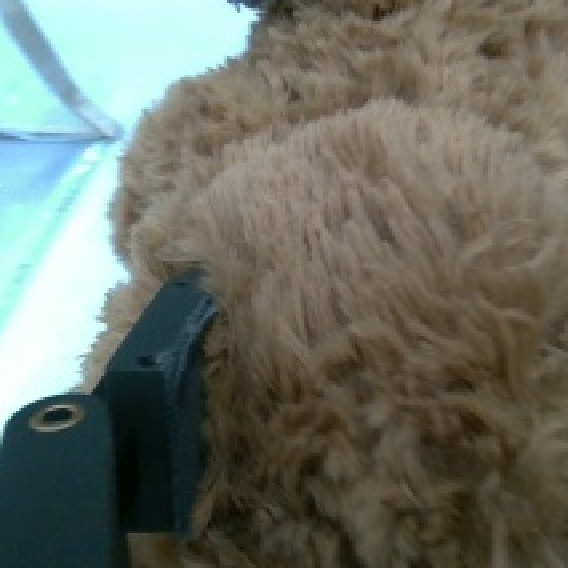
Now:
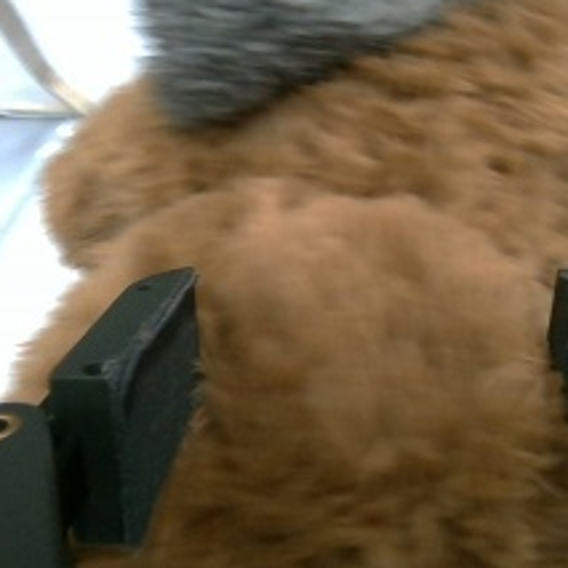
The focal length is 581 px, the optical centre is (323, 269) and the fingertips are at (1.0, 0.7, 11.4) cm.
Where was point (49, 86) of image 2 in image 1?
[76, 108]
